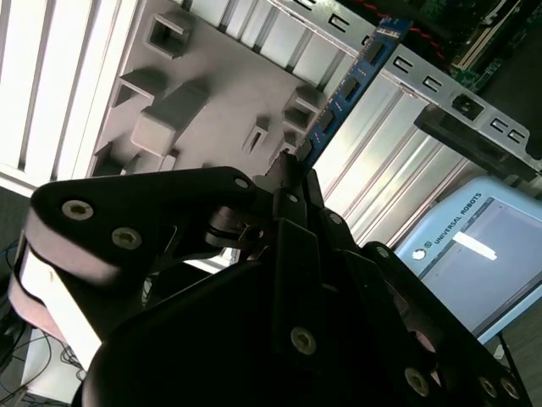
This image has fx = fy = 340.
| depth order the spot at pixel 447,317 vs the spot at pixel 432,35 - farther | The spot at pixel 432,35 |
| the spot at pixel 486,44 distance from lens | 12.7 in |
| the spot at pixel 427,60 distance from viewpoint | 8.2 in |
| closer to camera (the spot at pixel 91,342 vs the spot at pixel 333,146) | The spot at pixel 91,342 |
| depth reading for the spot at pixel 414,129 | 15.0 in |
